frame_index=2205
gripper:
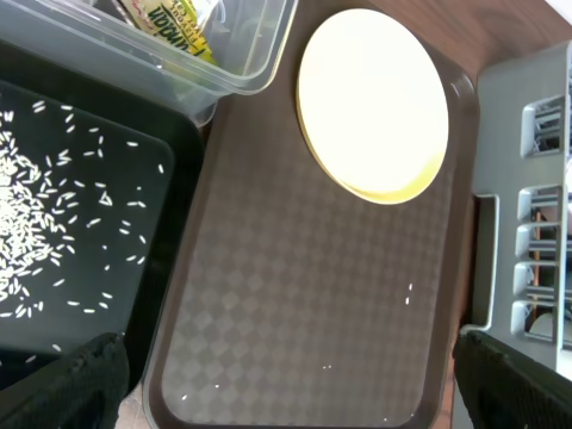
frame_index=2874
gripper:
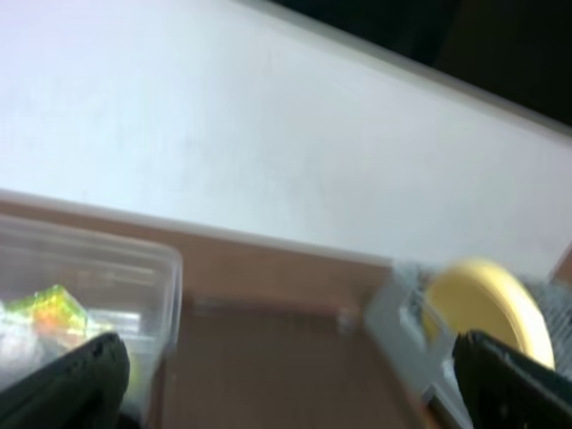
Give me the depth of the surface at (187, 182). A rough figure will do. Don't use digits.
sixty-five centimetres
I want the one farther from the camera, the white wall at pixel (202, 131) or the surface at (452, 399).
the white wall at pixel (202, 131)
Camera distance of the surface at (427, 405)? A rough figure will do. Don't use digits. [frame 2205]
thirty-nine centimetres
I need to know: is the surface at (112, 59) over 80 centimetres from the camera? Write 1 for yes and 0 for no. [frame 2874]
0
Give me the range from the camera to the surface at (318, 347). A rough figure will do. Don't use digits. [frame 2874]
fifty-two centimetres
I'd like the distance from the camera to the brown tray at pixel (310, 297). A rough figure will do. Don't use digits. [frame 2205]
thirty-four centimetres
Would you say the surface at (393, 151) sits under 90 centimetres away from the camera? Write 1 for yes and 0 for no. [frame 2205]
1
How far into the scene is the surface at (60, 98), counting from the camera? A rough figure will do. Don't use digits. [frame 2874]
fifty-five centimetres
